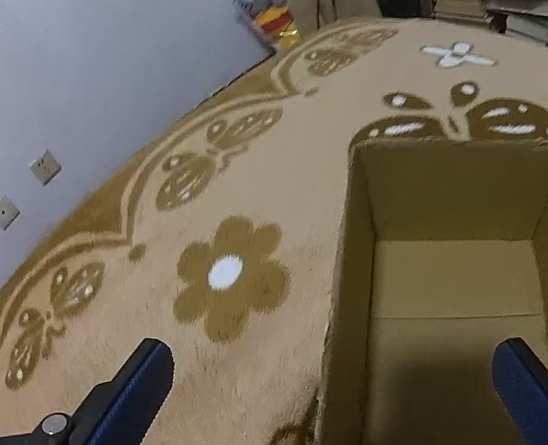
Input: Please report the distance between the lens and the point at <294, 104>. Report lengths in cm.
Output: ~48.2 cm
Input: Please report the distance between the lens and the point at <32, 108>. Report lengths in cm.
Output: ~96.5 cm
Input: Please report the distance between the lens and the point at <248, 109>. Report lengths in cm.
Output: ~52.5 cm
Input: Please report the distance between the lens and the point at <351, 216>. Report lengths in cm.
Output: ~20.9 cm
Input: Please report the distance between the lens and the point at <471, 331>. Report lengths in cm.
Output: ~23.5 cm
